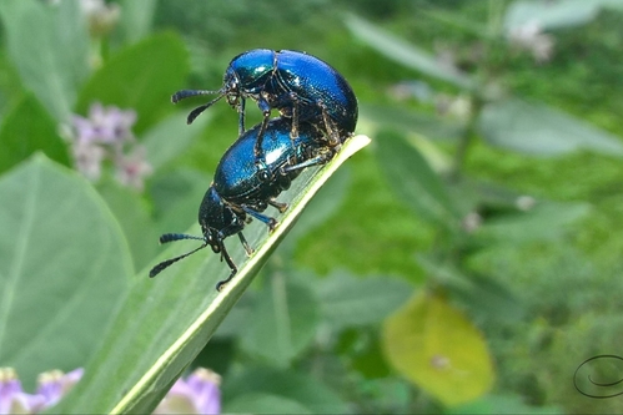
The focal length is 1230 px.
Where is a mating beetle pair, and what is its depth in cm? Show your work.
Position in the image: (267, 142)
Endpoints: (155, 274), (317, 60)
Size in the image = √((317 - 155)² + (274 - 60)²) = 268 px
Real size ≈ 1.9 cm
Depth = focal length × real size / size in the image = 1230 × 1.9 / 268 = 8.7 cm
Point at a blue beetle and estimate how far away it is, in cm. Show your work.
Position in the image: (286, 92)
Endpoints: (176, 92), (356, 105)
Size in the image = √((356 - 176)² + (105 - 92)²) = 180 px
Real size ≈ 1.3 cm
Depth = focal length × real size / size in the image = 1230 × 1.3 / 180 = 8.9 cm
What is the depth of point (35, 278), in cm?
11.7
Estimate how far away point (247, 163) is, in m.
0.086
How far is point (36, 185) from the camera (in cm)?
11.7
